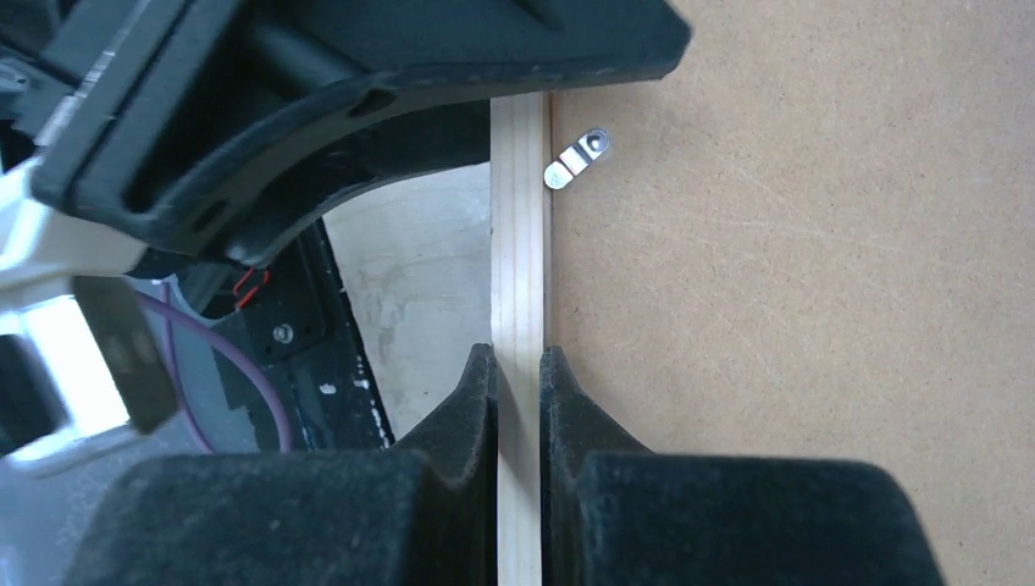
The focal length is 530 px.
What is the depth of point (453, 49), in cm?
10.6
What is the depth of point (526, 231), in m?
0.138
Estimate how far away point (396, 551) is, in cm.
3.1
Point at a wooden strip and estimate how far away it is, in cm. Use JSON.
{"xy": [526, 192], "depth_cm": 14.2}
